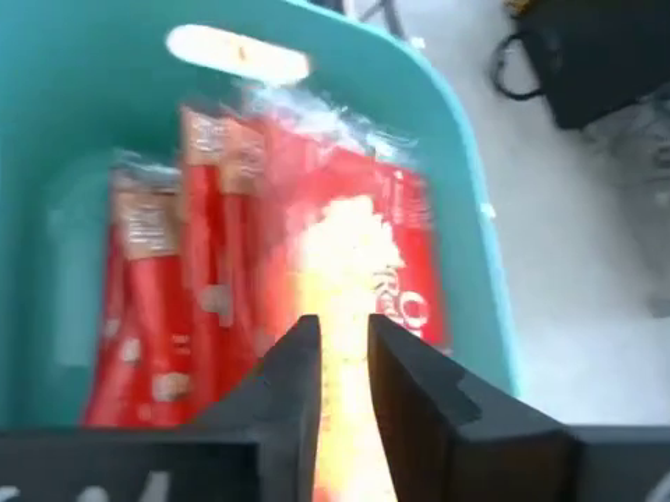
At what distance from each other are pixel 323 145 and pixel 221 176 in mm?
41

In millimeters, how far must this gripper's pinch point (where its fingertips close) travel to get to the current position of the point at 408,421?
37

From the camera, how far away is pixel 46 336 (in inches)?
7.61

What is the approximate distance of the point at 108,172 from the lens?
0.734 feet

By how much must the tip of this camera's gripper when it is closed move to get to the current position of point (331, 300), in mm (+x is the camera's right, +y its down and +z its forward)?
(-4, -3, 33)

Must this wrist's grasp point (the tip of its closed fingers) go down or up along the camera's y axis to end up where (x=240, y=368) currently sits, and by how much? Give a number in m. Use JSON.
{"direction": "down", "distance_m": 0.020}

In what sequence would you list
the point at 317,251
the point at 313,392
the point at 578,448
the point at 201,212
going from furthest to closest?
the point at 201,212
the point at 317,251
the point at 313,392
the point at 578,448

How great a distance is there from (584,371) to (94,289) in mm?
1857

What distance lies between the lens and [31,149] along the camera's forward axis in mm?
173

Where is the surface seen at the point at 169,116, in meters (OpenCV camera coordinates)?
(-0.080, -0.065, 0.211)

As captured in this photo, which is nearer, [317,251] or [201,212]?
[317,251]

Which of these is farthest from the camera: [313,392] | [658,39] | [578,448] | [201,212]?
[658,39]

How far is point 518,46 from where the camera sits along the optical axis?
207.6 cm

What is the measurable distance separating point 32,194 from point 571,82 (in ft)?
7.135

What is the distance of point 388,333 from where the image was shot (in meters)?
0.093

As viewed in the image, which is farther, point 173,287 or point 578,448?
point 173,287

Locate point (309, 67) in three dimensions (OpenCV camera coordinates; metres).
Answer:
(-0.012, -0.082, 0.201)

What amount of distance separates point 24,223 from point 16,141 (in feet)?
0.118

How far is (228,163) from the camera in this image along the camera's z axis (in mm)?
161

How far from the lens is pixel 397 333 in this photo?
0.093 metres

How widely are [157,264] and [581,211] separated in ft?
7.004

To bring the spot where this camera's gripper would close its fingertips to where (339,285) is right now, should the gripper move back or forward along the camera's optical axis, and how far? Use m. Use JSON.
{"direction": "forward", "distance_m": 0.036}

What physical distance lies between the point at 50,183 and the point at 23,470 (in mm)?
208

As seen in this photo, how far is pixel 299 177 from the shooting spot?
0.144m

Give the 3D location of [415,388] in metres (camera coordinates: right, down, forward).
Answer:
(0.012, 0.022, 0.071)

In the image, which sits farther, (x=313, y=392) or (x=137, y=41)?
(x=137, y=41)

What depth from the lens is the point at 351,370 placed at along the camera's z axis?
0.138m
